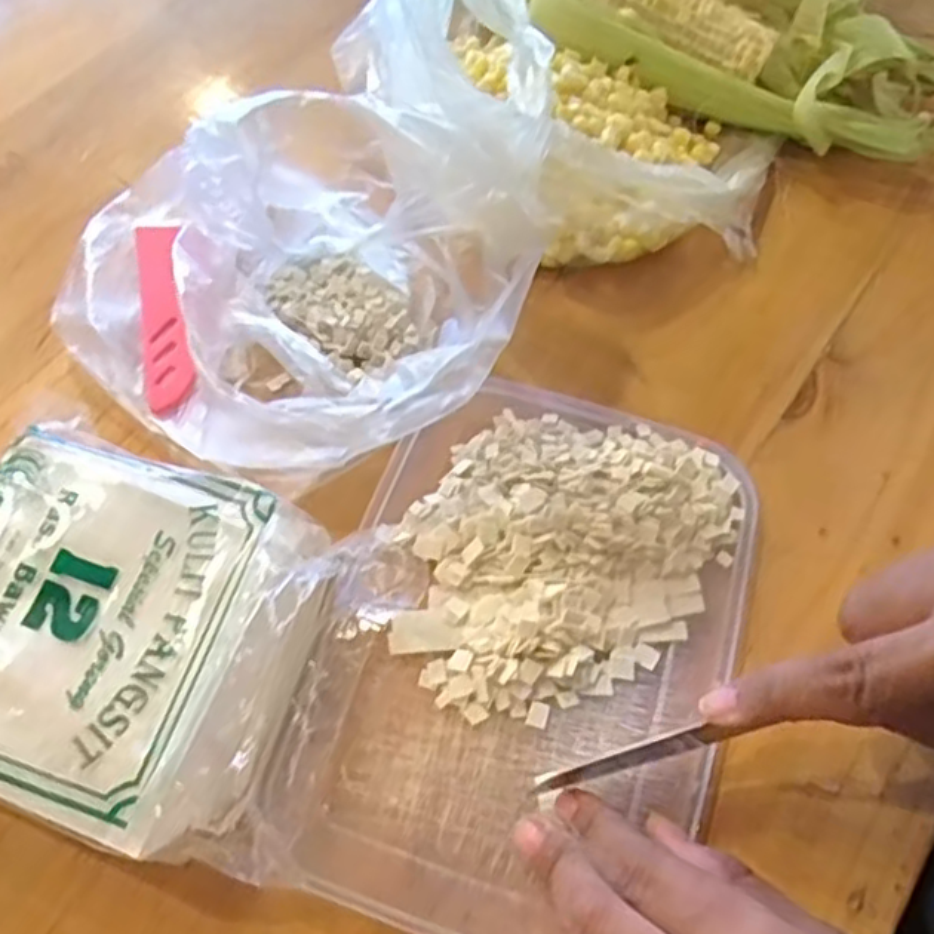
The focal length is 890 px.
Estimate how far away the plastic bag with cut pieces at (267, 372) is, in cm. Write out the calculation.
Edges: (88, 222), (489, 376)
Real span ≈ 15.9 cm
Apparent span = √((489 - 88)² + (376 - 222)²) = 430 px
Depth = focal length · real span / apparent span = 890 · 15.9 / 430 = 32.9 cm
